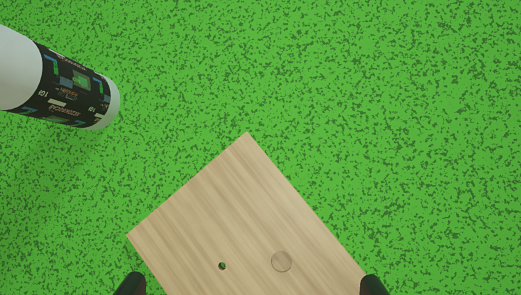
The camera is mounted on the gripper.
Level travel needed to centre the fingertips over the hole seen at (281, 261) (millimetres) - 13 millimetres
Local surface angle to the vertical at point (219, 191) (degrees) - 90°
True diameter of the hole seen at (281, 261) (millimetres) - 17 millimetres
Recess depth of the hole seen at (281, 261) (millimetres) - 4 millimetres
